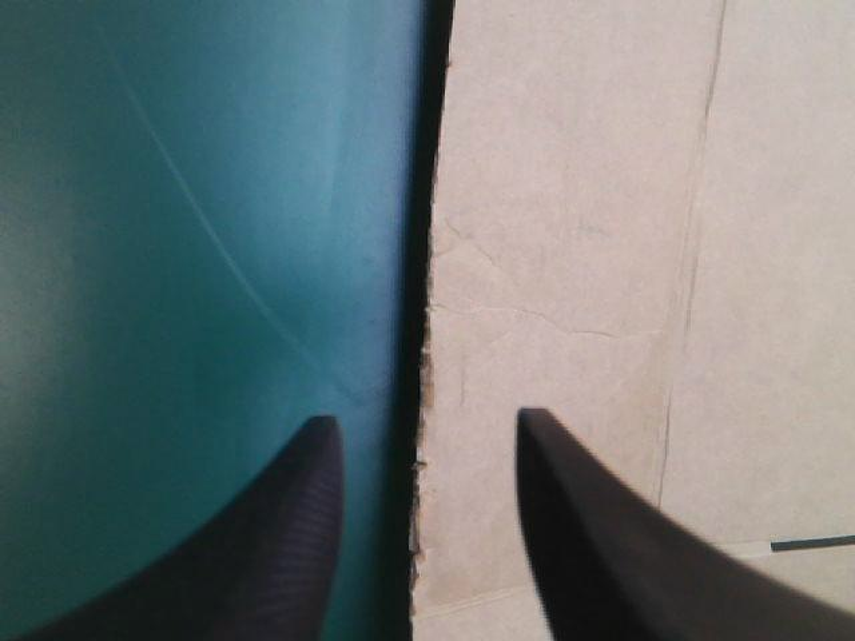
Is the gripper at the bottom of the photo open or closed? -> It is open.
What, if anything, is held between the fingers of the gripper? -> Nothing is held.
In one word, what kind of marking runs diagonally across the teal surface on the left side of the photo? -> Scratch
Is the gripper currently to the right of the flat brown cardboard box at <575, 267>, so that it must move left? True or false? -> False.
